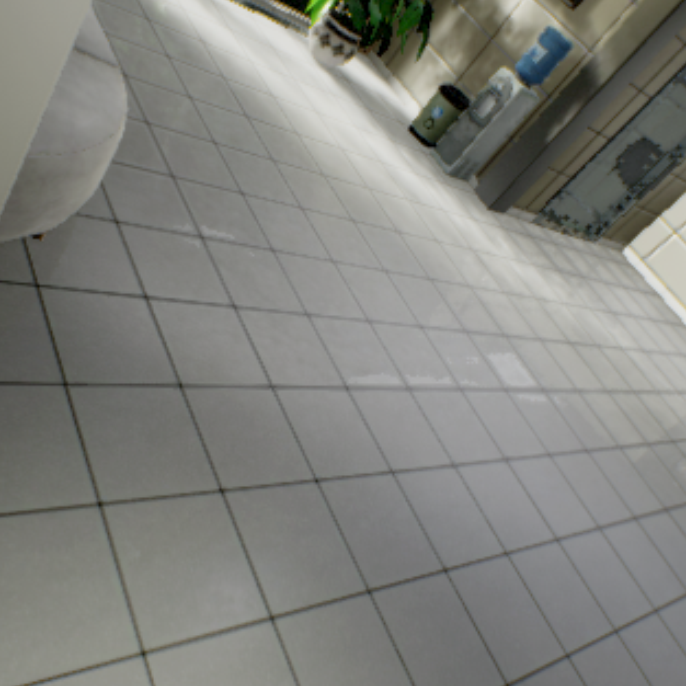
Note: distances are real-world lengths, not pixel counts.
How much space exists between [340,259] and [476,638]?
241 centimetres

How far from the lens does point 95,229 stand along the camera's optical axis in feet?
10.6

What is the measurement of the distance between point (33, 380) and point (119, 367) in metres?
0.37

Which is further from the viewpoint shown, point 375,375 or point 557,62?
point 557,62

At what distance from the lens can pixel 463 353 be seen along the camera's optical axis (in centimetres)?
467

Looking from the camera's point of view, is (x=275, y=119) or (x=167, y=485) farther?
(x=275, y=119)

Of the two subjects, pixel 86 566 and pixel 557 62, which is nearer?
pixel 86 566

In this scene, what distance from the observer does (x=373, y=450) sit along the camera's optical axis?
3397mm

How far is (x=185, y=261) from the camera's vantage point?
3.48 meters

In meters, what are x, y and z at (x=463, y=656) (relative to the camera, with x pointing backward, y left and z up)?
(-2.86, -0.47, -1.26)

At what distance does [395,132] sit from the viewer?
707cm

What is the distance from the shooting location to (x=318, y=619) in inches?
99.8

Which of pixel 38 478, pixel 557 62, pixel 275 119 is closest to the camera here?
pixel 38 478

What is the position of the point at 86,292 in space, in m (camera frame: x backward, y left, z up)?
(-2.91, 1.10, 0.21)

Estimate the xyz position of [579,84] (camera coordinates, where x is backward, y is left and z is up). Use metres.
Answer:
(-6.57, -2.14, 2.36)

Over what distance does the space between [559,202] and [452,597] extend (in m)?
5.63

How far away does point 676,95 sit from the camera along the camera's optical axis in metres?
7.33

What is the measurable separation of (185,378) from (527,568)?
1.93m

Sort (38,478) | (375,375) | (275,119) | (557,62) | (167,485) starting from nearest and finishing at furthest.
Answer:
1. (38,478)
2. (167,485)
3. (375,375)
4. (275,119)
5. (557,62)

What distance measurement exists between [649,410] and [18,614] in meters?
5.39

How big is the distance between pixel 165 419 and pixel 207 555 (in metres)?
0.57

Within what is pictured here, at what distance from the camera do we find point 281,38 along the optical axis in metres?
6.93

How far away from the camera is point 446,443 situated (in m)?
3.82
